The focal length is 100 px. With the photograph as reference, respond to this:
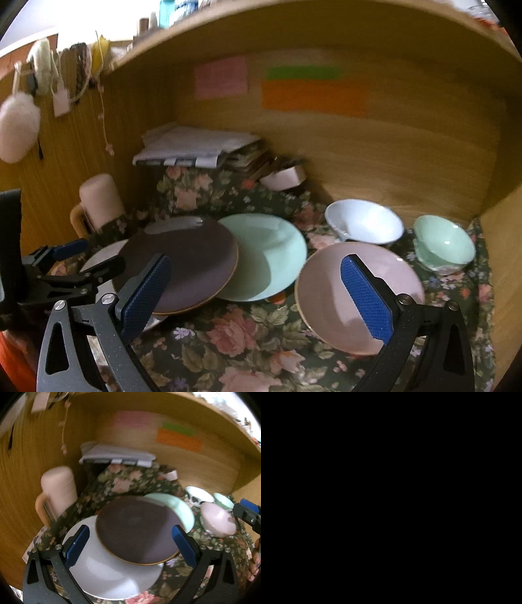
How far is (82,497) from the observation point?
0.821 ft

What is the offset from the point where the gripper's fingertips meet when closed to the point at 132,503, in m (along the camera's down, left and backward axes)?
(-0.018, -0.007, -0.138)

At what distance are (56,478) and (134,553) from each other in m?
0.205

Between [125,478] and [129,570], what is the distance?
24.6 centimetres

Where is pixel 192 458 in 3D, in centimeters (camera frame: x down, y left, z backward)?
(-17.0, -27.0, -35.5)

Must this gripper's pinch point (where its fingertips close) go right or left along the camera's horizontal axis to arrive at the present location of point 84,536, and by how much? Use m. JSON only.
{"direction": "left", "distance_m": 0.045}

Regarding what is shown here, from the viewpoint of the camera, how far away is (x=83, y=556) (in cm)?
16.1

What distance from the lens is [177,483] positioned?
38.1cm

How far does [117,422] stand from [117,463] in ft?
0.718

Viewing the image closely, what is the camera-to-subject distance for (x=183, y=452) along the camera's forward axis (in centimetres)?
35.2

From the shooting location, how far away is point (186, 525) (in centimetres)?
25.1

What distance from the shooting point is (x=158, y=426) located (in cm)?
31.7

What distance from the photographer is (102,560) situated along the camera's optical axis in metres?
0.162

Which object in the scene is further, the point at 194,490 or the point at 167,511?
the point at 194,490

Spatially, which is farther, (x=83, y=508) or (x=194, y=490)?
(x=194, y=490)

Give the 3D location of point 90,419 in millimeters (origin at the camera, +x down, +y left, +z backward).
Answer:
(-305, 156, -280)

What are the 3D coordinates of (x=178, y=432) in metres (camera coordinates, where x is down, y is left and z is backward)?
(-0.264, -0.197, -0.309)

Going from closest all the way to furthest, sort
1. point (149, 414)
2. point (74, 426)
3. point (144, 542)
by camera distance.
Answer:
point (144, 542) < point (74, 426) < point (149, 414)

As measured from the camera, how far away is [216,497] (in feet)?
1.220

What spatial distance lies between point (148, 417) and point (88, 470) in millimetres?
320

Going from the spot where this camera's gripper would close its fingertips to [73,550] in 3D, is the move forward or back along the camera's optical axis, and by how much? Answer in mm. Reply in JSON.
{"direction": "back", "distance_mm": 66}

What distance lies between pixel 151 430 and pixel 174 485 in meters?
0.240

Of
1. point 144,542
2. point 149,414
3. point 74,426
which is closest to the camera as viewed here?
point 144,542

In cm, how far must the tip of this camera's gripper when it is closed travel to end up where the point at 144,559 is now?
7.1

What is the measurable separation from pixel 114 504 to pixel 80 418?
30.9 cm

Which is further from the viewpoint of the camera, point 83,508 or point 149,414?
point 149,414

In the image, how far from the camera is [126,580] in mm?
134
